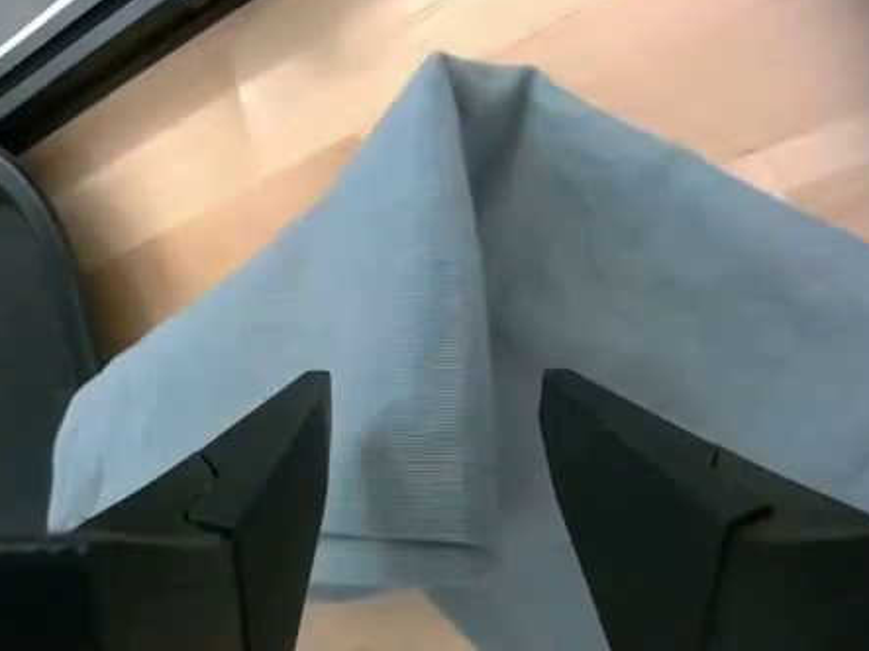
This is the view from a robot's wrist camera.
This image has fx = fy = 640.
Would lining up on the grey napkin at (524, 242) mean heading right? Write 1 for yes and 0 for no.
1

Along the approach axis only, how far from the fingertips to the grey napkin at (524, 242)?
45 mm

